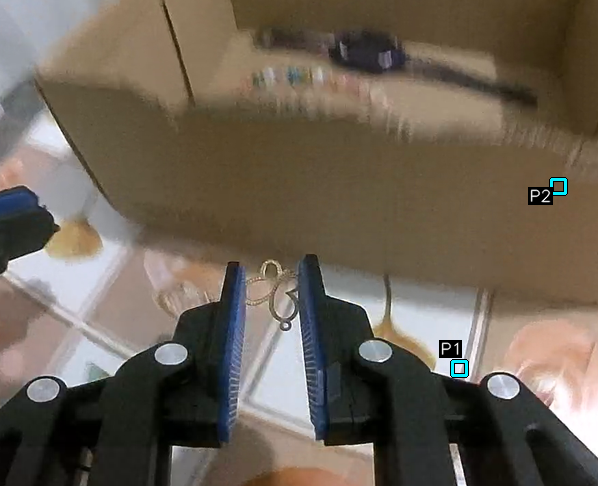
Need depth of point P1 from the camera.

18.6 cm

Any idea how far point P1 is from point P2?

9.9 cm

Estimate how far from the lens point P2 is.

12.5 cm

